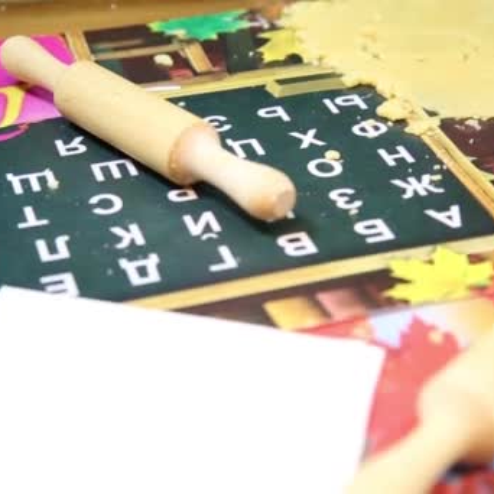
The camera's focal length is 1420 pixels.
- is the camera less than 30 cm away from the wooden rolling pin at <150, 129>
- no
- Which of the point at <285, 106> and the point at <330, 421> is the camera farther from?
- The point at <285, 106>, it's more distant.
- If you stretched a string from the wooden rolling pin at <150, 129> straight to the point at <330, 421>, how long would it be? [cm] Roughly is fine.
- The distance is about 21 cm.
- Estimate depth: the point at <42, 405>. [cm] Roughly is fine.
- Maybe 67 cm.
